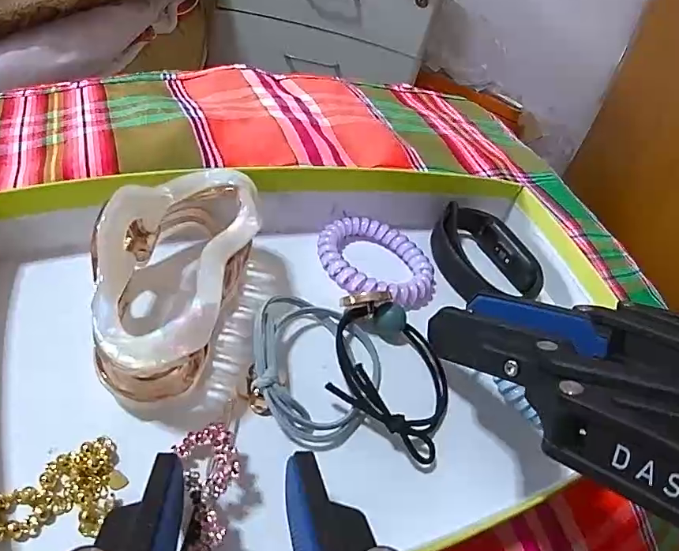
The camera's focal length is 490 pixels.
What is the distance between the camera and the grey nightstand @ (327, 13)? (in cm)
77.7cm or so.
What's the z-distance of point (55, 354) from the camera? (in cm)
Looks like 13.9cm.
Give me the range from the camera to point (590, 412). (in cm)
Roughly 10.2cm from the viewpoint.
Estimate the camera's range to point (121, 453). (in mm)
It's roughly 124mm from the lens.
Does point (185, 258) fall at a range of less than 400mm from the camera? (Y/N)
Y
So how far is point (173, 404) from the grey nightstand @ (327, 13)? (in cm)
The distance is about 81.5cm.
